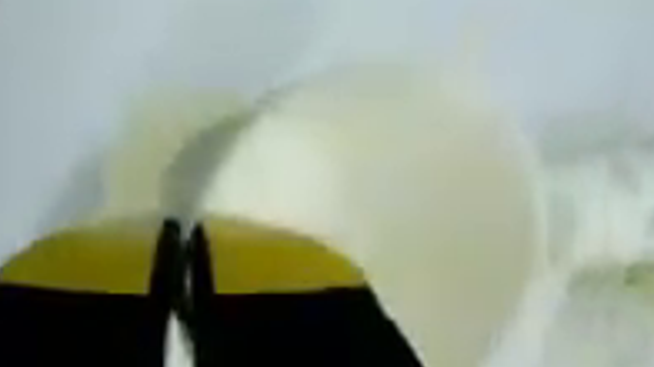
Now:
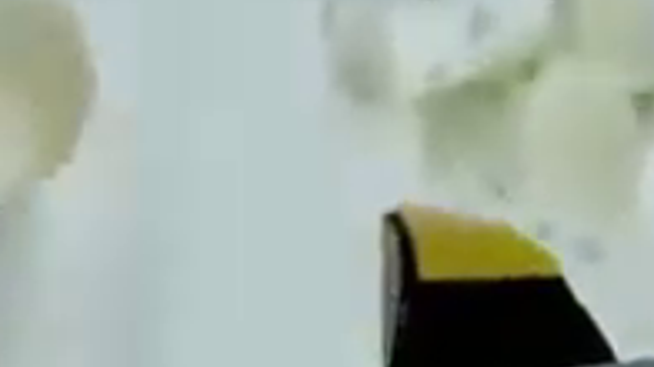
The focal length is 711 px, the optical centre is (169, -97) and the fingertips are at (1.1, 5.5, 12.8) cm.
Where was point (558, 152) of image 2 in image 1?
out of view
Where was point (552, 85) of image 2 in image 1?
out of view
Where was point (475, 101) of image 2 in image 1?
[629, 288]
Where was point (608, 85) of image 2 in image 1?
out of view
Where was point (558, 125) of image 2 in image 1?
out of view
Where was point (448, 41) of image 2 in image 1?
[626, 228]
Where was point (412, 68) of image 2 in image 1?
[584, 243]
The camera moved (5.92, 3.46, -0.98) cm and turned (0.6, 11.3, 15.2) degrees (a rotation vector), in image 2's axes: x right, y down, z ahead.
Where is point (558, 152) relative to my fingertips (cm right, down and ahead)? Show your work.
Match in image 1: out of view, so can't triangulate
Estimated depth ≈ 23.7 cm
Right of the camera ≈ 15.3 cm
Down from the camera ≈ 9.8 cm
From the fingertips = (right, down, depth) − fingertips = (15.3, 9.8, 23.7) − (1.1, 5.5, 12.8) = (14.2, 4.3, 10.9) cm
Would the fingertips close on that exact spot? no
